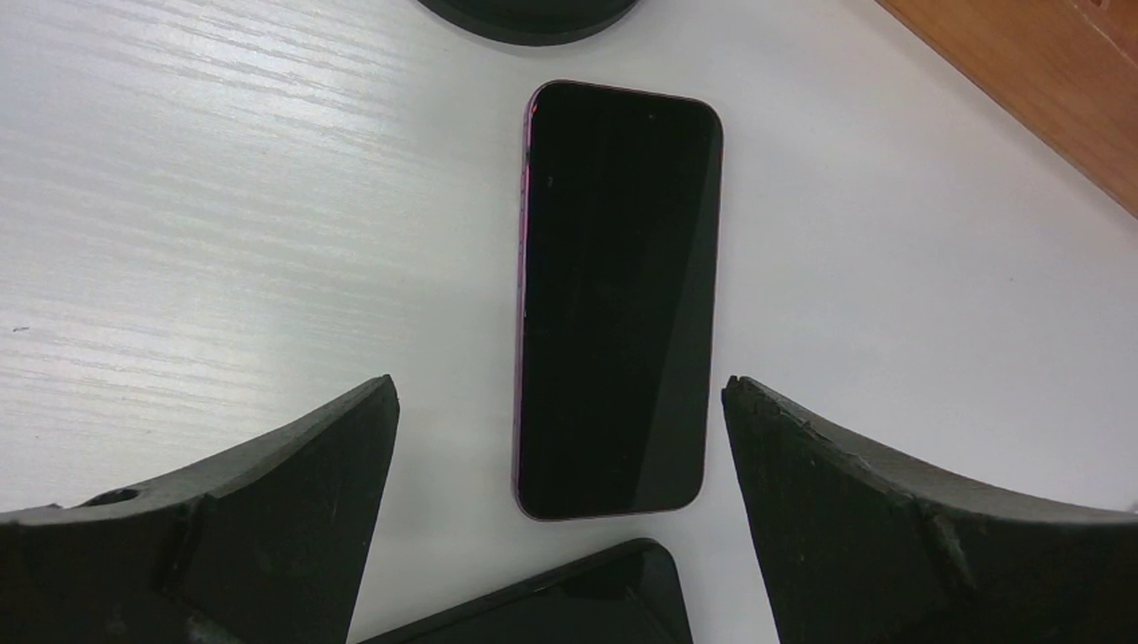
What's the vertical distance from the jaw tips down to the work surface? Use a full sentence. To bring its tips level with the work surface, the hand must descend 2.0 inches.
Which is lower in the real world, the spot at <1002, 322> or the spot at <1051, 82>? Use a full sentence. The one that's lower is the spot at <1002, 322>.
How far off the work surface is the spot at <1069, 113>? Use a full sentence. Measured up from the work surface, the spot at <1069, 113> is at 0.7 inches.
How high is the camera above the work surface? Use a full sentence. The camera is 7.5 inches above the work surface.
